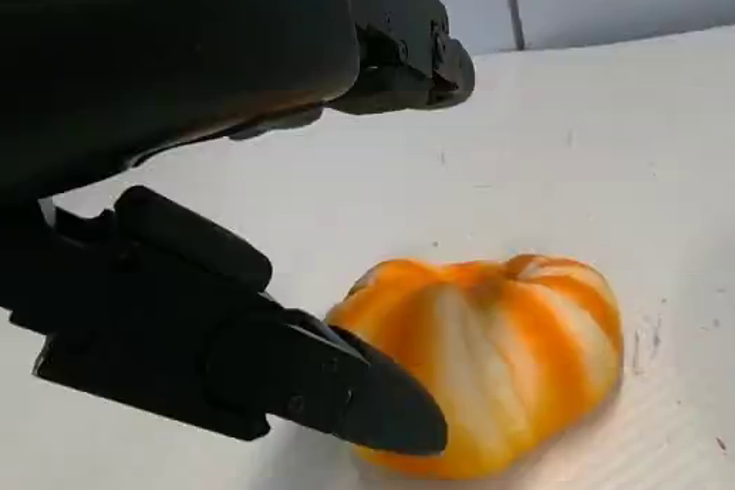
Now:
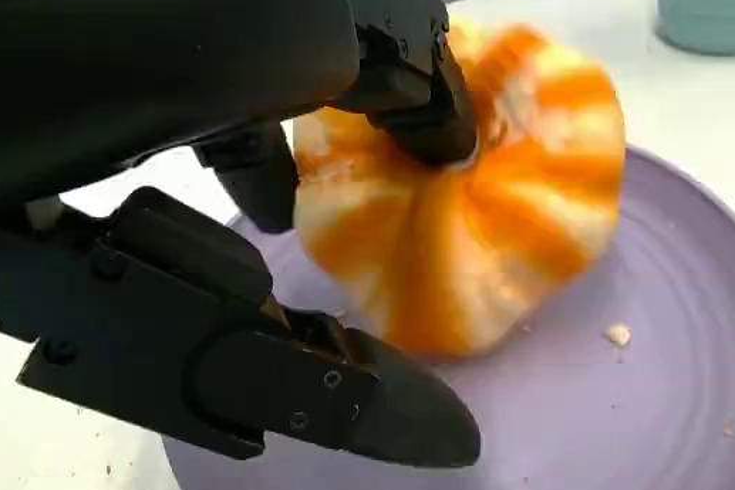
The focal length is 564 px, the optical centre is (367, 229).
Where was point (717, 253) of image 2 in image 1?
out of view
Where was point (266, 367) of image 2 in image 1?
on the gripper
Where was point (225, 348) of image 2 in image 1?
on the gripper
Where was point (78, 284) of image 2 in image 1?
on the gripper
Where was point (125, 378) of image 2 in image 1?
on the gripper
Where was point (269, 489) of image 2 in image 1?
out of view
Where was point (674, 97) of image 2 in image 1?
out of view
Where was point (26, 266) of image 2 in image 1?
on the gripper
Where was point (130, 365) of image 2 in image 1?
on the gripper
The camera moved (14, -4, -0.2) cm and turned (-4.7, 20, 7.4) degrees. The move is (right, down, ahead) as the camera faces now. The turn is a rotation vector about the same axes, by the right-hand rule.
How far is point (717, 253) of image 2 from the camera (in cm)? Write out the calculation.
In image 1: out of view, so can't triangulate
Depth ≈ 18.7 cm
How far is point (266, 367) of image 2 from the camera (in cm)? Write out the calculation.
In image 1: it moves with the camera, so can't triangulate
Depth ≈ 9.2 cm
